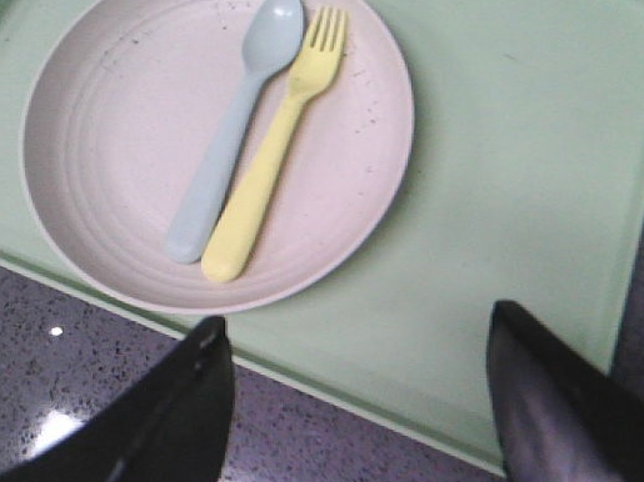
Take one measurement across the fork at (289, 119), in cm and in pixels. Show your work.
True size ≈ 15.9 cm
Opposite edges: (214, 280), (341, 10)
Apparent size = √((341 - 214)² + (280 - 10)²) = 298 px
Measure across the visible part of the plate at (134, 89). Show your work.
True size ≈ 19.3 cm
Opposite edges: (21, 133), (412, 133)
Apparent size = 412 - 21 = 391 px
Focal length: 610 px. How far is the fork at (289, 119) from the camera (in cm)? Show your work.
Depth = focal length · true size / apparent size = 610 · 15.9 / 298 = 32.5 cm
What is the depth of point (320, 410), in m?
0.284
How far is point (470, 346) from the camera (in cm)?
28.9
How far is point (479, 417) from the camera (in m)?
0.277
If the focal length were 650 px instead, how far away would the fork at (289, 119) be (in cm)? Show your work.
Depth = focal length · true size / apparent size = 650 · 15.9 / 298 = 34.7 cm
